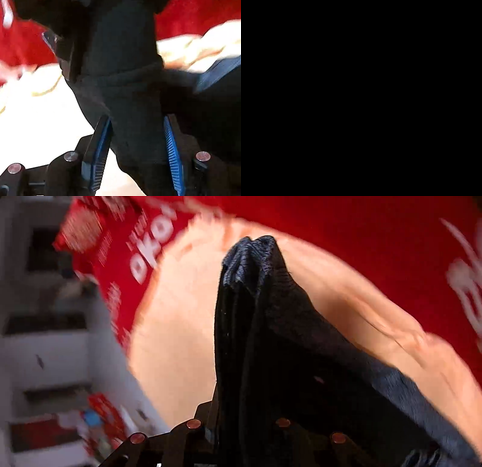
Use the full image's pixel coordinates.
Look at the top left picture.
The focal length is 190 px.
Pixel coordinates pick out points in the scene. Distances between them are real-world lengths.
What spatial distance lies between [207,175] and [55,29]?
0.093m

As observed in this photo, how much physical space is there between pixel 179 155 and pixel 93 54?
6.6cm

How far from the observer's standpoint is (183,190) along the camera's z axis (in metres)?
0.071

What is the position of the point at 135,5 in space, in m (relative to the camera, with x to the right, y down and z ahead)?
(0.007, -0.047, 0.089)

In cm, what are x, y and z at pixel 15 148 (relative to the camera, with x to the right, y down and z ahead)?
(-19.2, 9.8, 30.5)

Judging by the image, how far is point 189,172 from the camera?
0.246 ft

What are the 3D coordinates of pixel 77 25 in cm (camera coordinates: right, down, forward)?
(-2.3, -3.7, 9.2)

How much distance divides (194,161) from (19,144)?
1.048 feet

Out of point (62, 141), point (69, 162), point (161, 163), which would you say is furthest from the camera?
point (62, 141)

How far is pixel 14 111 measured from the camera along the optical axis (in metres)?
0.355

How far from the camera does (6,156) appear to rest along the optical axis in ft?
0.993

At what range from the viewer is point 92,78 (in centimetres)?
10.2

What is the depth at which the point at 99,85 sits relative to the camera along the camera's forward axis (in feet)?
0.333

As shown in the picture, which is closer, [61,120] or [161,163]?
[161,163]

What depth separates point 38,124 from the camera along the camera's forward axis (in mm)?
316

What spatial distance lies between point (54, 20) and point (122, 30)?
3.4 centimetres

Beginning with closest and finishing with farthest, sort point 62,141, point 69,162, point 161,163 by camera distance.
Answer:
point 69,162 → point 161,163 → point 62,141

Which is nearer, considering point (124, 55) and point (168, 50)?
point (124, 55)

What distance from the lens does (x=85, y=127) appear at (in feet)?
0.926

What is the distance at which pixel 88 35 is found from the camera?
9.4 cm

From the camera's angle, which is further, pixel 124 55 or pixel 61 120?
pixel 61 120

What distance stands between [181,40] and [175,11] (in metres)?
0.051

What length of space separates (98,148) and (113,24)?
0.203 ft
